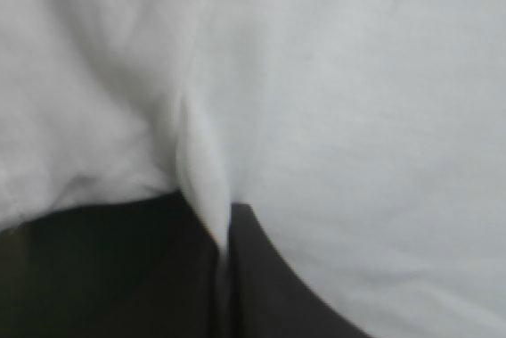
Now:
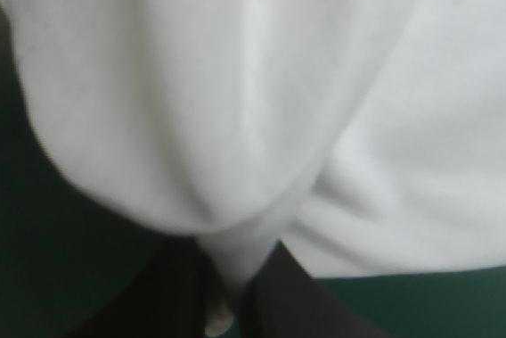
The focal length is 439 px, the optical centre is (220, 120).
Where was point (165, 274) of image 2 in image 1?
on the gripper
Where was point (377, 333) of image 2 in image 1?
on the gripper
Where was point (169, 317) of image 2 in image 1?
on the gripper
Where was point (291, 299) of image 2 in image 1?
on the gripper
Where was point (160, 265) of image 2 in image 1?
on the gripper
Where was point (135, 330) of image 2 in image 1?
on the gripper
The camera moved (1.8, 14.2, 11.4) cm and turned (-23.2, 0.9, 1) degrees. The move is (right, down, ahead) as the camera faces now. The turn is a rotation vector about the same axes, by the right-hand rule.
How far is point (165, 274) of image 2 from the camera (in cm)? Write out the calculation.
Match in image 1: it moves with the camera, so can't triangulate
Depth ~ 8.2 cm
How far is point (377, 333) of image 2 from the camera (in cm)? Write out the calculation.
Match in image 1: it moves with the camera, so can't triangulate
Depth ~ 6.3 cm
